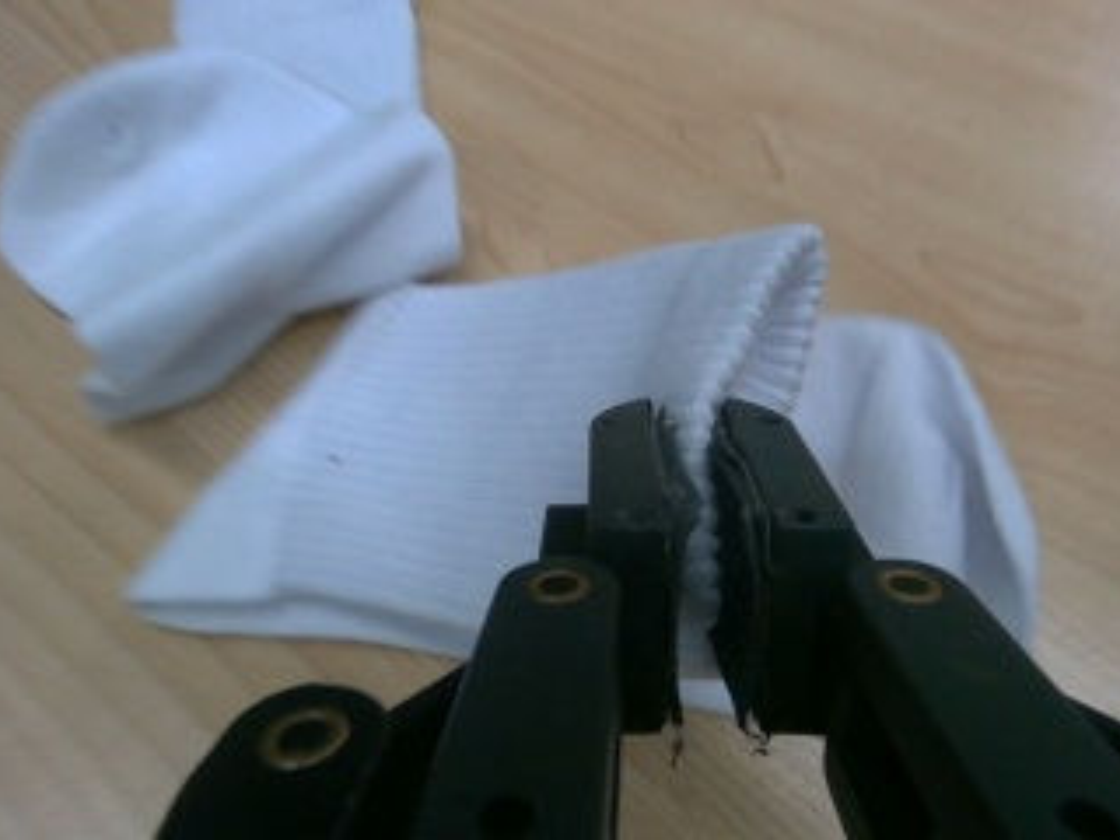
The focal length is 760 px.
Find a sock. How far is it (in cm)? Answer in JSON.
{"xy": [225, 194], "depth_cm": 19.2}
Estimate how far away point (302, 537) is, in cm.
13.7
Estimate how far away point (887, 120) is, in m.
0.191
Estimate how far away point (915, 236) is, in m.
0.177
